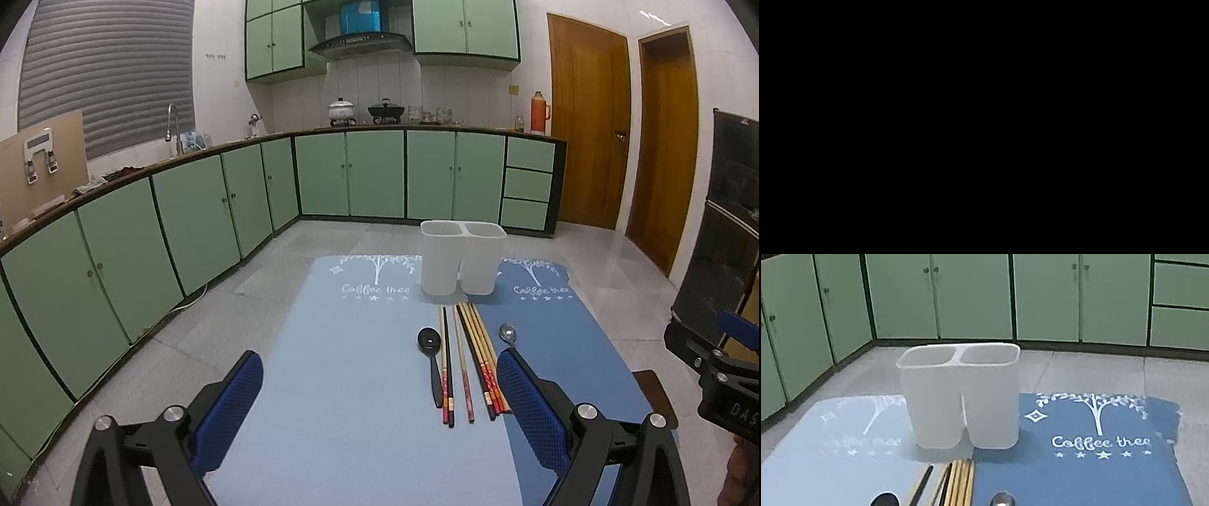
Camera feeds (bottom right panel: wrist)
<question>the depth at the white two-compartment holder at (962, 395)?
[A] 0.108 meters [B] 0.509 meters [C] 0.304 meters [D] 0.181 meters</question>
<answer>[B] 0.509 meters</answer>
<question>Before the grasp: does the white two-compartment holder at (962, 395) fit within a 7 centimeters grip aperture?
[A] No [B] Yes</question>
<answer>[A] No</answer>
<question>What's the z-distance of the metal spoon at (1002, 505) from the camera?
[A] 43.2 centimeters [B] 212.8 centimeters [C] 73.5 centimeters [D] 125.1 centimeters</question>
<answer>[A] 43.2 centimeters</answer>
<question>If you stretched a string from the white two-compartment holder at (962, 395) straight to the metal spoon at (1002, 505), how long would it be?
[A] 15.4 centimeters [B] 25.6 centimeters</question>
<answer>[A] 15.4 centimeters</answer>
